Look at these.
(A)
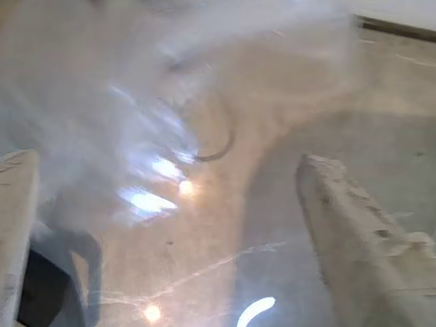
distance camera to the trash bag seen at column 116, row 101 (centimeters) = 55
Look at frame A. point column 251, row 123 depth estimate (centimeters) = 61
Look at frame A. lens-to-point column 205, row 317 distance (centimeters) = 71
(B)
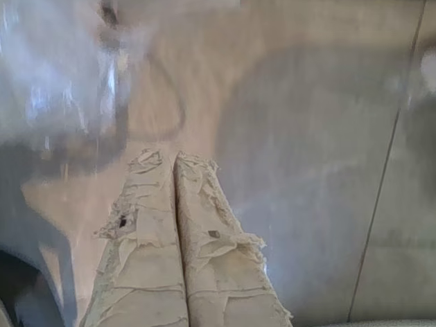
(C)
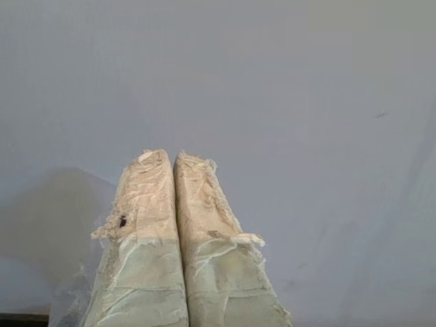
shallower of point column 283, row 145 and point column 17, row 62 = point column 17, row 62
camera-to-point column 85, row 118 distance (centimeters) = 49
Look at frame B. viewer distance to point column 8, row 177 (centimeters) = 59
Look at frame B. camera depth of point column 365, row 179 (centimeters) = 73
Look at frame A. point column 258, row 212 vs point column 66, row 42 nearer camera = point column 66, row 42
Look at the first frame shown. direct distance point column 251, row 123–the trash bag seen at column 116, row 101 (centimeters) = 18
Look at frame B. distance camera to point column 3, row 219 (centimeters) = 60
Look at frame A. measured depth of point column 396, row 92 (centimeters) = 63
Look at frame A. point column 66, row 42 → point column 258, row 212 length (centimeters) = 35
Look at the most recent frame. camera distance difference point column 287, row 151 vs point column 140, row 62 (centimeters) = 8
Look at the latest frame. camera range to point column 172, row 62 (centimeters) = 45
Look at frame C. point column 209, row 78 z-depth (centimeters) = 47
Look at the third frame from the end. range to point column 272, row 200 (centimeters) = 66
